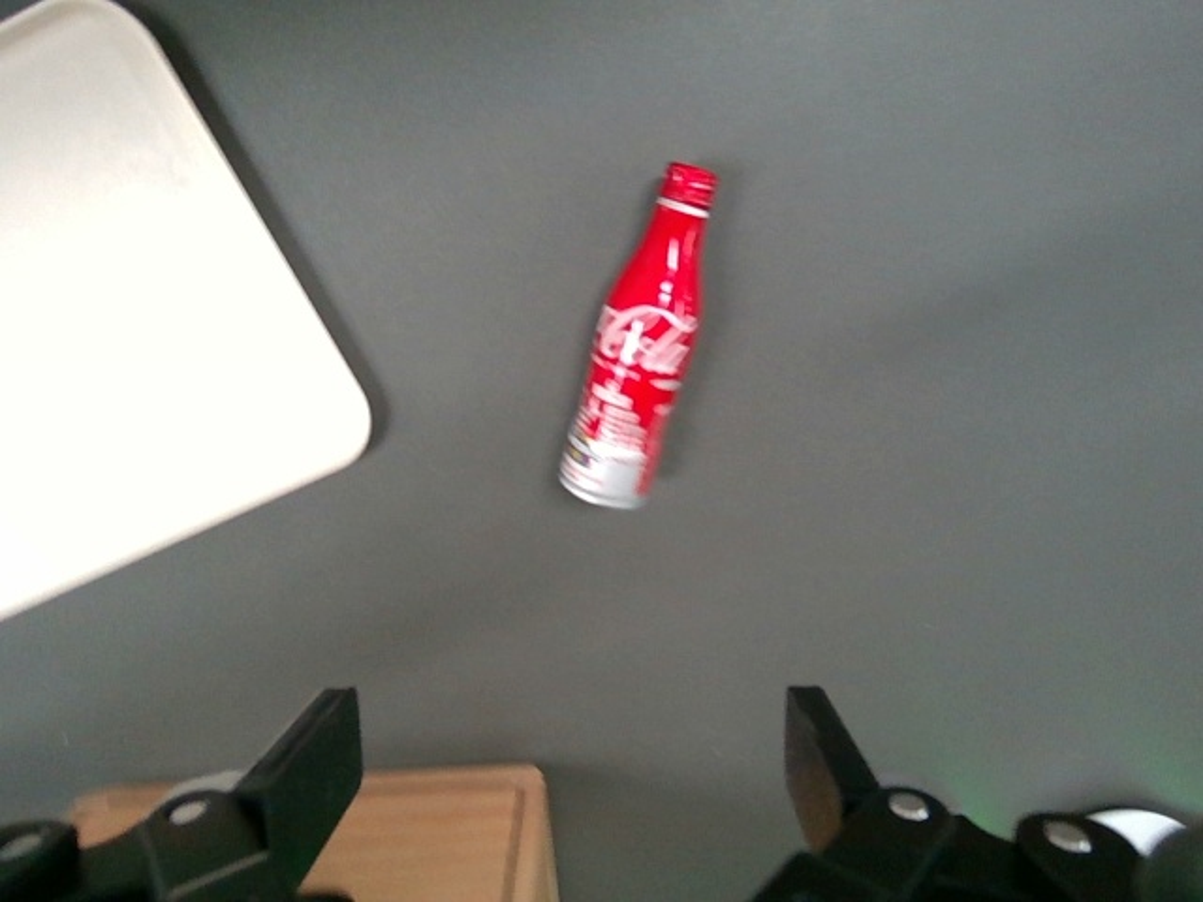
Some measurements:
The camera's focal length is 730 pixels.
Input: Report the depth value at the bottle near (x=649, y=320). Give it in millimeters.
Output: Around 373 mm
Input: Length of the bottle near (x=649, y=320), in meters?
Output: Around 0.184 m
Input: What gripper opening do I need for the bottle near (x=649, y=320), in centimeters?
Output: Around 5.2 cm
